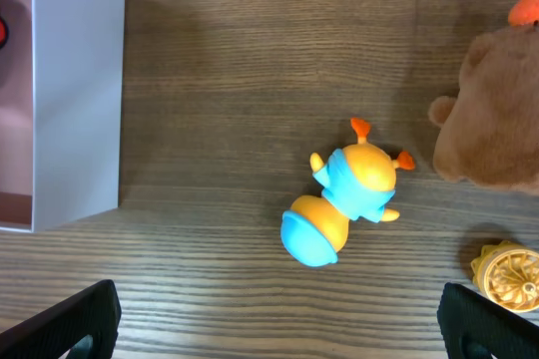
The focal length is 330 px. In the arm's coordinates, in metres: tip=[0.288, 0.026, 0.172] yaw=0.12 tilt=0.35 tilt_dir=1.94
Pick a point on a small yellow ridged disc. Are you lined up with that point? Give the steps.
Small yellow ridged disc: pixel (514, 278)
Where the gripper would land: (300, 207)
Error right in the image: about 0.161 m
Error up in the image: about -0.054 m
Image right, in the arm's axes = (cos(yaw), sin(yaw)) = (cos(0.12), sin(0.12)) = (0.993, 0.120)
Image up, in the arm's axes = (-sin(yaw), cos(yaw)) = (-0.120, 0.993)
Move = error right * image right + error up * image up = 0.161 * (0.993, 0.120) + (-0.054) * (-0.120, 0.993) = (0.166, -0.034) m
Target = tip + move = (0.288, 0.026) + (0.166, -0.034) = (0.454, -0.008) m
Length of the move = sqrt(0.166^2 + (-0.034)^2) = 0.169 m
Lined up (within 0.02 m)? 0.169 >= 0.02, so no
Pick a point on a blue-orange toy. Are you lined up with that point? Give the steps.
Blue-orange toy: pixel (356, 178)
Where the gripper would land: (300, 207)
Error right in the image: about 0.039 m
Error up in the image: about 0.023 m
Image right, in the arm's axes = (cos(yaw), sin(yaw)) = (cos(0.12), sin(0.12)) = (0.993, 0.120)
Image up, in the arm's axes = (-sin(yaw), cos(yaw)) = (-0.120, 0.993)
Move = error right * image right + error up * image up = 0.039 * (0.993, 0.120) + 0.023 * (-0.120, 0.993) = (0.036, 0.028) m
Target = tip + move = (0.288, 0.026) + (0.036, 0.028) = (0.324, 0.054) m
Length of the move = sqrt(0.036^2 + 0.028^2) = 0.046 m
Lined up (within 0.02 m)? 0.046 >= 0.02, so no
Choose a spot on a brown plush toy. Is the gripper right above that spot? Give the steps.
Brown plush toy: pixel (520, 144)
Where the gripper would land: (300, 207)
Error right in the image: about 0.126 m
Error up in the image: about 0.046 m
Image right, in the arm's axes = (cos(yaw), sin(yaw)) = (cos(0.12), sin(0.12)) = (0.993, 0.120)
Image up, in the arm's axes = (-sin(yaw), cos(yaw)) = (-0.120, 0.993)
Move = error right * image right + error up * image up = 0.126 * (0.993, 0.120) + 0.046 * (-0.120, 0.993) = (0.120, 0.061) m
Target = tip + move = (0.288, 0.026) + (0.120, 0.061) = (0.408, 0.087) m
Length of the move = sqrt(0.120^2 + 0.061^2) = 0.135 m
Lined up (within 0.02 m)? 0.135 >= 0.02, so no
